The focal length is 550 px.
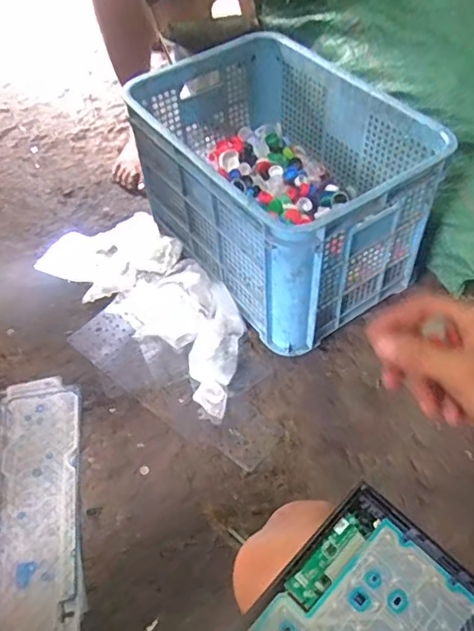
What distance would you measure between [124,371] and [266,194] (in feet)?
1.482

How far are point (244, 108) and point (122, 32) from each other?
283mm

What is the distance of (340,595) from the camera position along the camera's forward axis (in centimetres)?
33.4

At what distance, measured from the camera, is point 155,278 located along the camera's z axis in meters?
1.100

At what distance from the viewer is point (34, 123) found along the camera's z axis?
1442mm

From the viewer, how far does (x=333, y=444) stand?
89.4cm

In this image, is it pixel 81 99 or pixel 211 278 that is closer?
pixel 211 278

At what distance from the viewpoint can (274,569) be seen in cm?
37.6

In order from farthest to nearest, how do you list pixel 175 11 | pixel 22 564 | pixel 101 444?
pixel 175 11 > pixel 101 444 > pixel 22 564

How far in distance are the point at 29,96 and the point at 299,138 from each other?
2.575ft

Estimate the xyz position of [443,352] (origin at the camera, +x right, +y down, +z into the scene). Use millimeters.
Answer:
(135, 24, 355)

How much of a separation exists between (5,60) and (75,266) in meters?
0.811

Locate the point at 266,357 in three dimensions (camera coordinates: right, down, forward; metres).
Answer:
(0.054, 0.077, 0.999)

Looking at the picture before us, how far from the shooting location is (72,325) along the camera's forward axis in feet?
3.459

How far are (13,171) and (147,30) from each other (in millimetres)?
456

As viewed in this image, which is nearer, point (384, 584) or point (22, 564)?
point (384, 584)

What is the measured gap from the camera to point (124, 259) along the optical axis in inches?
44.81

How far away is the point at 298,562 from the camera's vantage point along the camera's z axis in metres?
0.344

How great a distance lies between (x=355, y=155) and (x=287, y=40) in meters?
0.243

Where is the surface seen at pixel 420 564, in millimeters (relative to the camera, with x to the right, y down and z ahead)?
(119, 162, 344)

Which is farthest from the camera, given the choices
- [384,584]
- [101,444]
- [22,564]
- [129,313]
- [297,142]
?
[297,142]

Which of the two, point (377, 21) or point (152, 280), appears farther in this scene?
point (152, 280)

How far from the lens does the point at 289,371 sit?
0.984 meters
